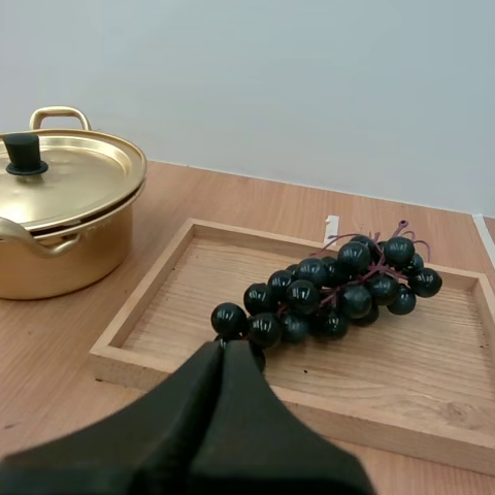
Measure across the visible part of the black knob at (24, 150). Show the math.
Real span ~ 2.9 cm
Edges: (23, 133), (27, 175)
Span in pixels = sqrt((27 - 23)**2 + (175 - 133)**2) = 42 px
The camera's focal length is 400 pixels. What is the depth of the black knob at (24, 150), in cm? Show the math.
Depth = focal length * real span / span in pixels = 400 * 2.9 / 42 = 27.6 cm
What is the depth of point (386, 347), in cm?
27.8
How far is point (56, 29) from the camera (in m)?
0.43
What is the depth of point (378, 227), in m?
0.42
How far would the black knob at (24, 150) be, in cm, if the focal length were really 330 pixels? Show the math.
Depth = focal length * real span / span in pixels = 330 * 2.9 / 42 = 22.8 cm
